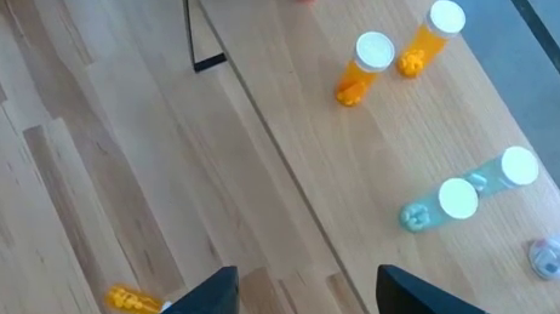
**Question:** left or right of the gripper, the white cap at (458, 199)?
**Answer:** From what I can see, right.

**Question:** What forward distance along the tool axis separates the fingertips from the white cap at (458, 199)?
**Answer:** That'd be 13.4cm.

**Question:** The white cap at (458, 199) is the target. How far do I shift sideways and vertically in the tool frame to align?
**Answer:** Shift 10.2cm to the right and 2.1cm down.

